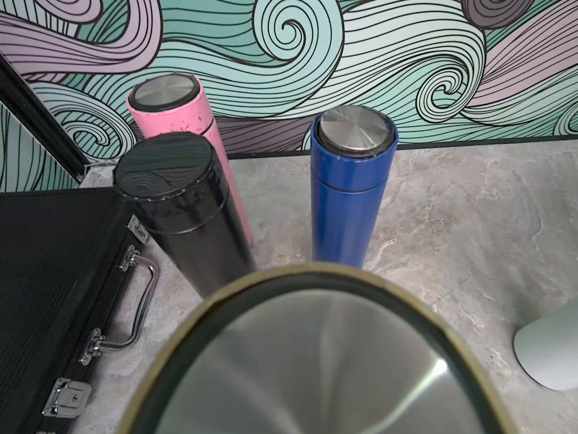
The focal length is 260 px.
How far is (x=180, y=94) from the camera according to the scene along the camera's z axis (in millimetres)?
233

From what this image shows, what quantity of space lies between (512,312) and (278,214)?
354 mm

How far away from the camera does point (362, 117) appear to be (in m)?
0.191

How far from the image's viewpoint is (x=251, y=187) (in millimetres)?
482

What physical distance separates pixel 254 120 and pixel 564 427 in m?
0.587

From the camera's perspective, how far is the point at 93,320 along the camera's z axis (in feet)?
1.041

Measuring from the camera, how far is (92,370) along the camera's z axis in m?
0.317

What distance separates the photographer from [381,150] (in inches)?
6.85

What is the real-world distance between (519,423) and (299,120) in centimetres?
51.5

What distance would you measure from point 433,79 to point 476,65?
0.247 ft

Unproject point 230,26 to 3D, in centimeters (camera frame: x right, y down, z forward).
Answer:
(-8.6, -27.0, 41.0)

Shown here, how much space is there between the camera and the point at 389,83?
46.3 cm

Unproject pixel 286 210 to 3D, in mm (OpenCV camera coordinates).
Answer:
(-2, -10, 443)

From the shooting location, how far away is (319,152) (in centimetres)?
18.3

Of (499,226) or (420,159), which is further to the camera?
(420,159)

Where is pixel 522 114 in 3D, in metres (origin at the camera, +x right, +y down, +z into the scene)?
(0.482, -0.198, 0.495)

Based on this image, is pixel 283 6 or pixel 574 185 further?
pixel 574 185

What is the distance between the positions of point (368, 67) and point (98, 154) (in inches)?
21.76

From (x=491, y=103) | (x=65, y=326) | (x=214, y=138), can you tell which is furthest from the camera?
(x=491, y=103)

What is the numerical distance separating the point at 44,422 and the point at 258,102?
0.474 meters

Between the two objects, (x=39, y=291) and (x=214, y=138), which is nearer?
(x=214, y=138)

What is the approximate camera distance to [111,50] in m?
0.436

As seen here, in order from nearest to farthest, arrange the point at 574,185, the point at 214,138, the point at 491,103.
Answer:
the point at 214,138
the point at 574,185
the point at 491,103
